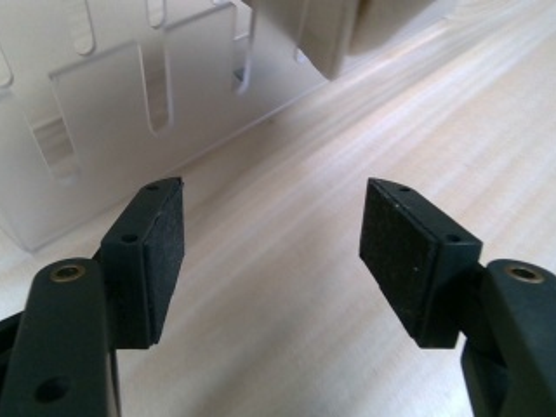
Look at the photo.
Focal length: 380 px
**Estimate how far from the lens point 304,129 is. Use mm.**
199 mm

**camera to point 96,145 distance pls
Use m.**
0.130 m

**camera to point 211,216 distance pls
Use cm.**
16.4 cm

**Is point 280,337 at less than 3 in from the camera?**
no

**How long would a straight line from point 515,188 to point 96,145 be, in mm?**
190 mm

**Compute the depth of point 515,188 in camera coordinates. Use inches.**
7.5 in

